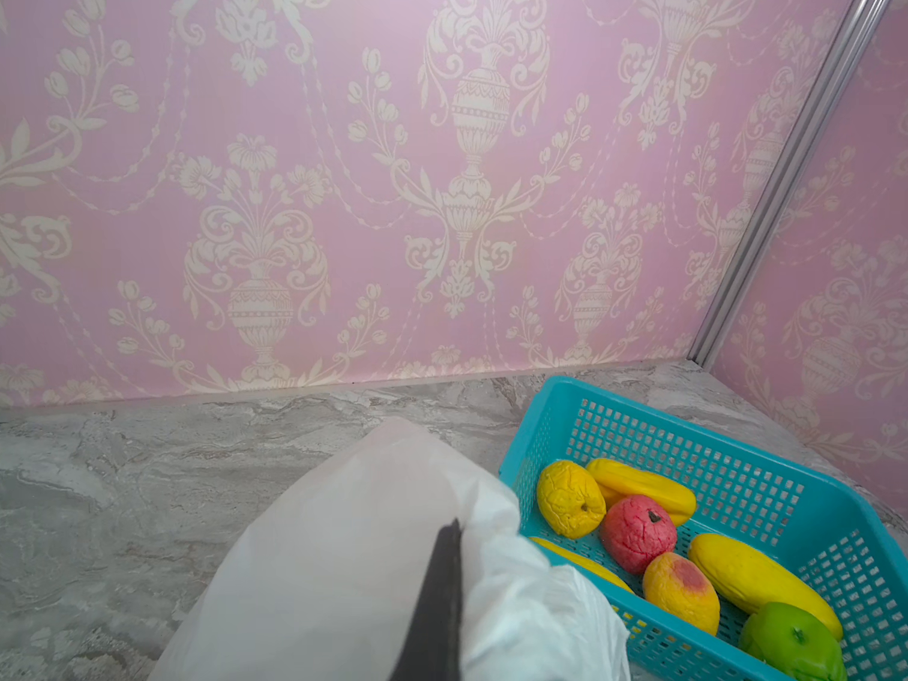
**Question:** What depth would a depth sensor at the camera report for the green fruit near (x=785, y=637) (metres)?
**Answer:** 0.344 meters

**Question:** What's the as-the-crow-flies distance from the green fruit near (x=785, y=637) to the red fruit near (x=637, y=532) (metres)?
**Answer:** 0.131 meters

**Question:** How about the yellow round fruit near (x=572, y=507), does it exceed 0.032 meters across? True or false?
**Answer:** true

